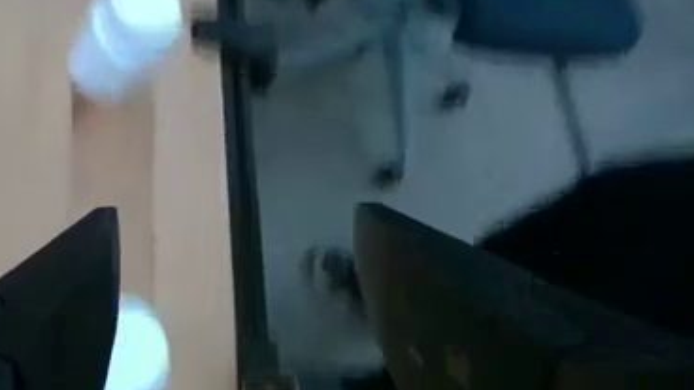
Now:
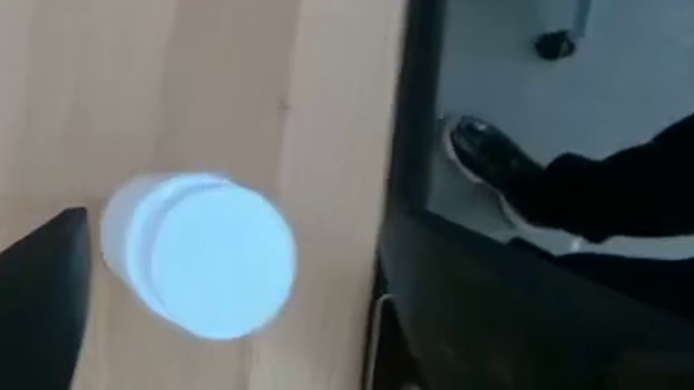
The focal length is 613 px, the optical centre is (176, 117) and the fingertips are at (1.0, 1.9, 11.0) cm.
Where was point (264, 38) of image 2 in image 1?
[132, 204]
